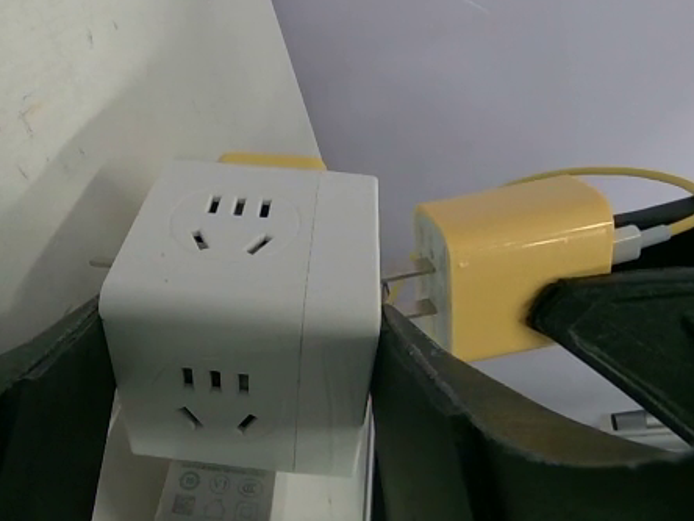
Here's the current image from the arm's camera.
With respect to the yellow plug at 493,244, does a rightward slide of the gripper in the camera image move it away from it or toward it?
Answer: Toward it.
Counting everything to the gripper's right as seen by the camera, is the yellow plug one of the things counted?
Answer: Yes.
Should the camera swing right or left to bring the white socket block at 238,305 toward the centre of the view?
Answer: Left.
